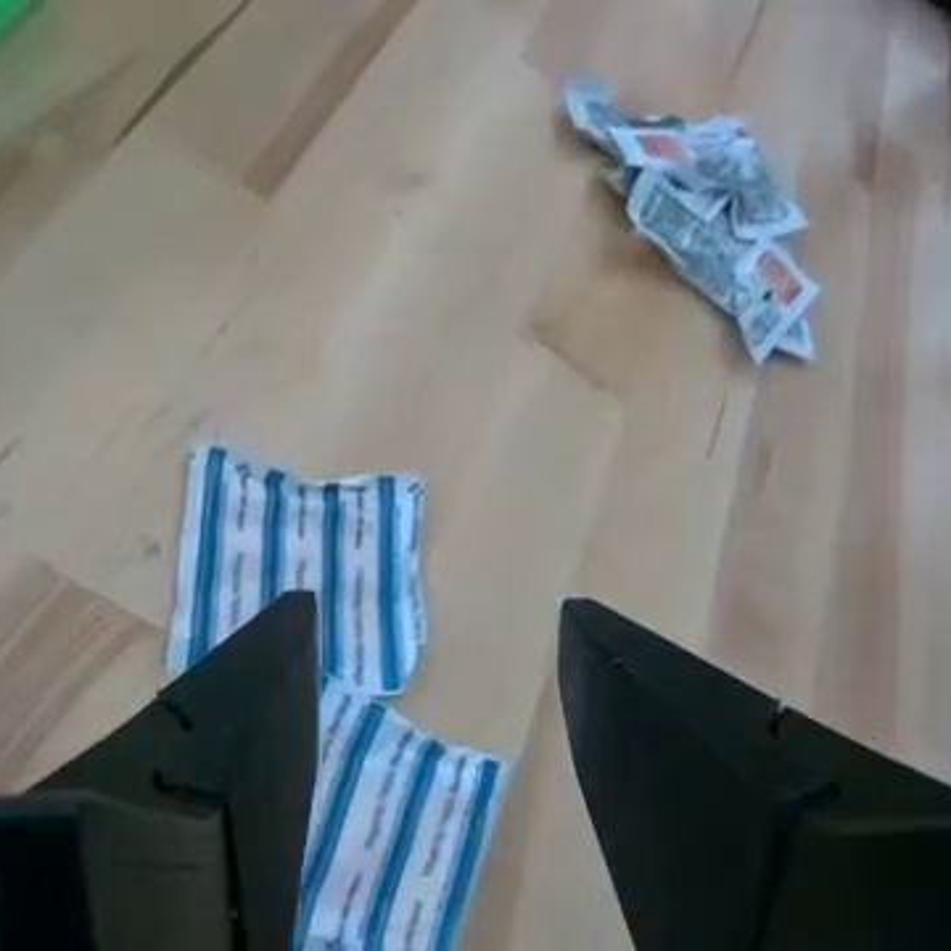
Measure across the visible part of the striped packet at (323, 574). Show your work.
True size ≈ 6.3 cm
Opposite edges: (180, 558), (422, 585)
Apparent size = sqrt((422 - 180)^2 + (585 - 558)^2) = 244 px
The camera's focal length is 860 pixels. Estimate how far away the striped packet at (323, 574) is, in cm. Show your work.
Depth = focal length * true size / apparent size = 860 * 6.3 / 244 = 22.2 cm
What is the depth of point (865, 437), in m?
0.33
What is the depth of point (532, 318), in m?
0.28
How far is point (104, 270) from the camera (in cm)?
22.6
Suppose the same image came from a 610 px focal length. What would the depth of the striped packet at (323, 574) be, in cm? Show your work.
Depth = focal length * true size / apparent size = 610 * 6.3 / 244 = 15.8 cm
